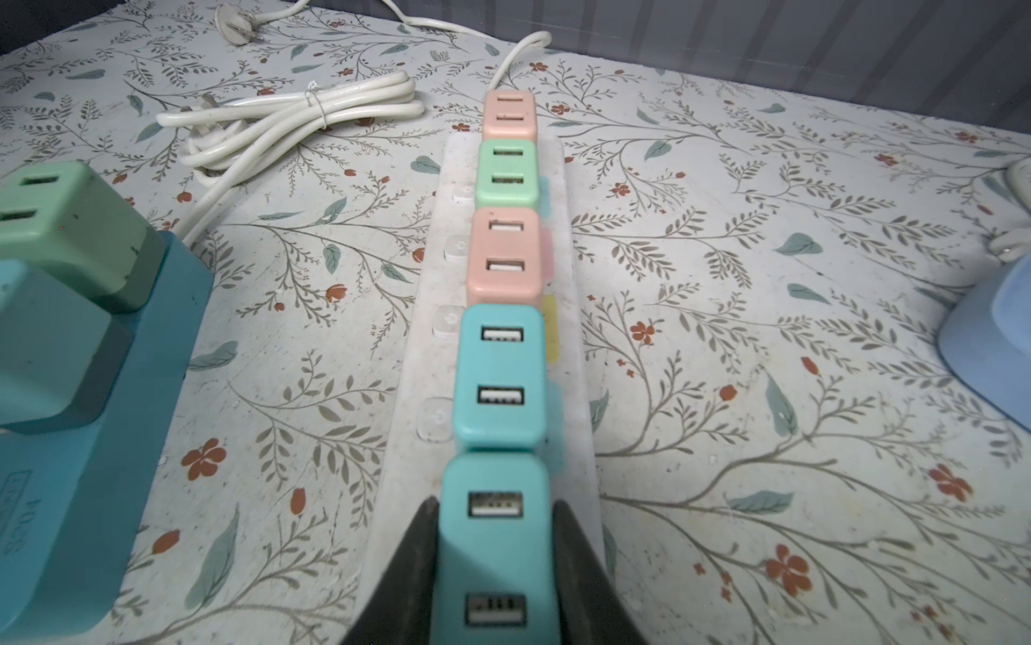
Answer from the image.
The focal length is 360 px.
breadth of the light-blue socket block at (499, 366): 24 mm
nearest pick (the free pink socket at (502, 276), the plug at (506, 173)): The free pink socket
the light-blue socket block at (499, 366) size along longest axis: 39 mm
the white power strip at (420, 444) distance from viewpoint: 134 mm
